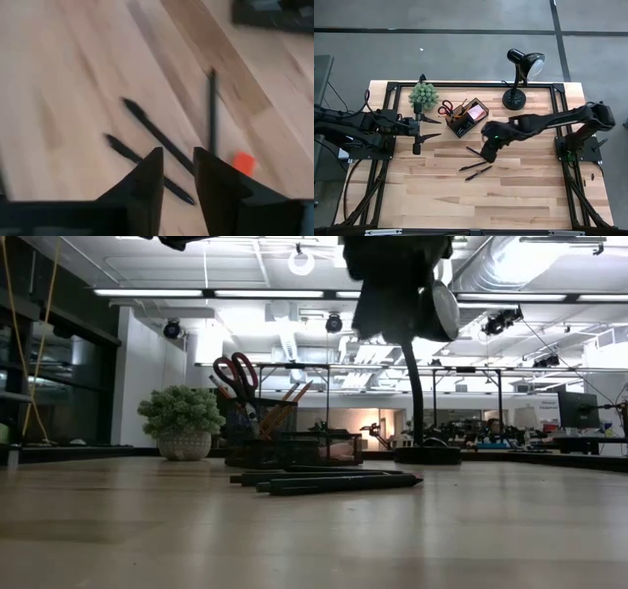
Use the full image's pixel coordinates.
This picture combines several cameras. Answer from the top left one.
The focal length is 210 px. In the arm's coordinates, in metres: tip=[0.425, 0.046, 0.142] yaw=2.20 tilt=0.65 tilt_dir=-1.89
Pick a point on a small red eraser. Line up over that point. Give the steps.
Small red eraser: pixel (243, 162)
Spot straight below the gripper: (222, 153)
Gap right in the picture ≈ 0.022 m
Gap up in the picture ≈ -0.011 m
Picture right, in the arm's axes = (cos(yaw), sin(yaw)) = (cos(2.20), sin(2.20)) = (-0.589, 0.808)
Picture up, in the arm's axes = (-sin(yaw), cos(yaw)) = (-0.808, -0.589)
Move = gap right × picture right + gap up × picture up = 0.022 × (-0.589, 0.808) + (-0.011) × (-0.808, -0.589) = (-0.004, 0.024) m
New position = tip + move = (0.425, 0.046) + (-0.004, 0.024) = (0.421, 0.070) m
Length of the move = √((-0.004)² + 0.024²) = 0.024 m
Lined up to begin with (within 0.02 m)? 0.024 ≥ 0.02, so no
